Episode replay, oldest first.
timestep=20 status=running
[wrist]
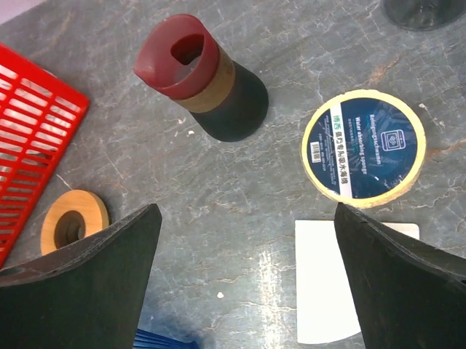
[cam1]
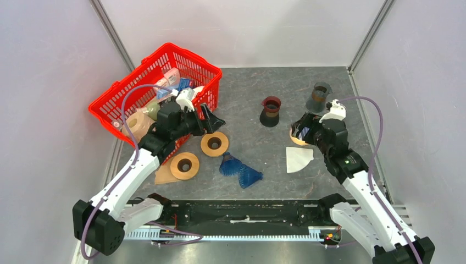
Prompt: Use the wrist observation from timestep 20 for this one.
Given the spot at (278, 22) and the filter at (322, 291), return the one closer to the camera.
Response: The filter at (322, 291).

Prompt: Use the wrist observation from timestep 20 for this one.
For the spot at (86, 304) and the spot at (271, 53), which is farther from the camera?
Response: The spot at (271, 53).

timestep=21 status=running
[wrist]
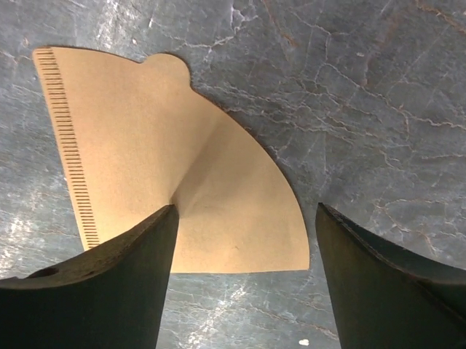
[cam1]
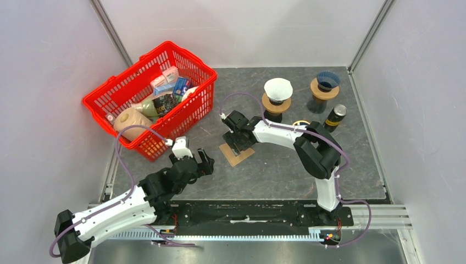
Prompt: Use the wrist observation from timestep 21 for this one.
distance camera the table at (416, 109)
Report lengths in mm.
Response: 130 millimeters.

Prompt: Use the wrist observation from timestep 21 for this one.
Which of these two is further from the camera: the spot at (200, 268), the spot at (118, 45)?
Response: The spot at (200, 268).

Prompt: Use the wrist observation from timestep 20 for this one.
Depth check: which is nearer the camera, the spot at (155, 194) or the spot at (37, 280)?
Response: The spot at (37, 280).

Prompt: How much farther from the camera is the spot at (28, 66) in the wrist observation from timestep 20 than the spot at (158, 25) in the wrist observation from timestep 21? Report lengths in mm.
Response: 294 millimeters.

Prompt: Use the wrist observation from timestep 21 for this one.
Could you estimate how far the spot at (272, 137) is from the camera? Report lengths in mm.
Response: 137 millimeters.

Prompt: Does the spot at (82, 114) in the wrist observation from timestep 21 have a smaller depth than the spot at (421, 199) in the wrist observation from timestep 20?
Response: Yep.

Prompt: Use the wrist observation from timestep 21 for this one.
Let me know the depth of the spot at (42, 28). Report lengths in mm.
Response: 117 millimeters.

